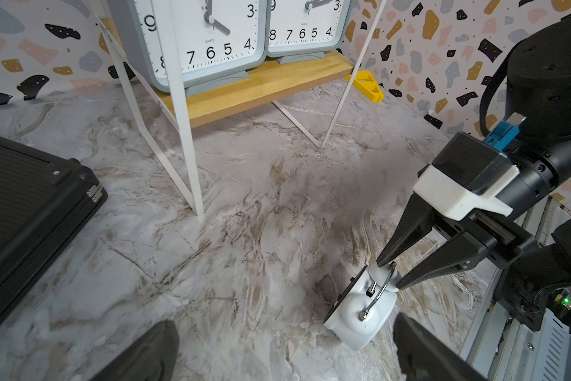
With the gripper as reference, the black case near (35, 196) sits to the left.
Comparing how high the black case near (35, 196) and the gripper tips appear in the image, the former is higher.
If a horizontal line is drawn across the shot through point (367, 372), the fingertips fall above it.
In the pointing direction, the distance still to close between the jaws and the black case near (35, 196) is 16.2 cm.
